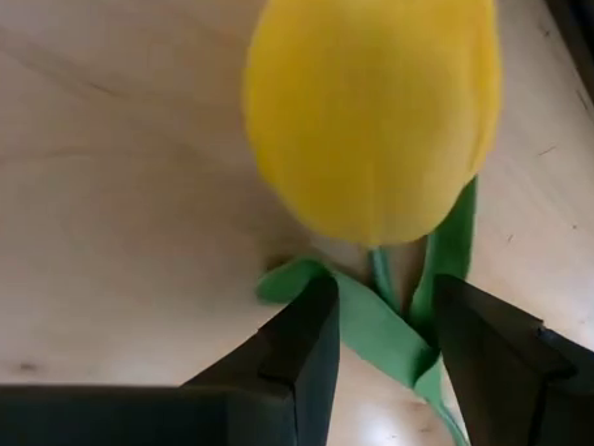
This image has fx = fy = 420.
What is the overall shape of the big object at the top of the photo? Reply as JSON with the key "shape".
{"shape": "rounded oval"}
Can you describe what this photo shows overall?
A yellow artificial tulip with a green stem and leaves lies over a light wooden surface. Two dark gripper fingers reach in from the bottom, on either side of the stem and leaves.
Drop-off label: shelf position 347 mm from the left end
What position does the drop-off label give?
347 mm from the left end
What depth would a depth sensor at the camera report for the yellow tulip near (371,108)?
6.5cm
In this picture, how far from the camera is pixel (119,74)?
6.6cm
